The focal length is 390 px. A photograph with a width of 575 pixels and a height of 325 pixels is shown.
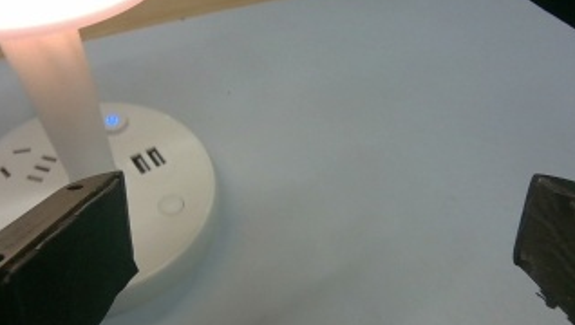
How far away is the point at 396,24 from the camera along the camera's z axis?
0.39 m

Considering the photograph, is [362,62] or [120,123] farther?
[362,62]

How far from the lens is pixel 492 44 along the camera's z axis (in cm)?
39.4

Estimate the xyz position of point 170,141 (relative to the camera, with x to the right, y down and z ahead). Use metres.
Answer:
(-0.064, -0.011, 0.214)

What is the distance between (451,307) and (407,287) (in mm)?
26

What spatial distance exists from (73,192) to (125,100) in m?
0.20

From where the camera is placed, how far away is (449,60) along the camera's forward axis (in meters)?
0.36

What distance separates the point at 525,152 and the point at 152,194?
27.5 centimetres

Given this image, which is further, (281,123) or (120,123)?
(281,123)

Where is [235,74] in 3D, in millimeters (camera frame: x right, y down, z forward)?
(-39, -67, 301)

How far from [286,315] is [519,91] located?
297 millimetres

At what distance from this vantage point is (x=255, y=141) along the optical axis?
0.864ft

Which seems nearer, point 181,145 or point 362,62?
point 181,145

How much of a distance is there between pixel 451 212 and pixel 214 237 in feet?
0.50

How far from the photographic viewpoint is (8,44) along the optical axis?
0.12 meters

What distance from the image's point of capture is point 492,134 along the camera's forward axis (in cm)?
31.0

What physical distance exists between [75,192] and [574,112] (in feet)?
1.32

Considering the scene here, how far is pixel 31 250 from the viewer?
6.2 cm

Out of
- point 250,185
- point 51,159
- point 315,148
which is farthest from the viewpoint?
point 315,148

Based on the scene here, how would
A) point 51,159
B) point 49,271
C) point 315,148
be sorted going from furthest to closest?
point 315,148, point 51,159, point 49,271

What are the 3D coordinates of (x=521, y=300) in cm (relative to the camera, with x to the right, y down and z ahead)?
(13.5, 8.0, 22.4)

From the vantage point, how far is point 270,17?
1.168 feet

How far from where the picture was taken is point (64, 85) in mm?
132
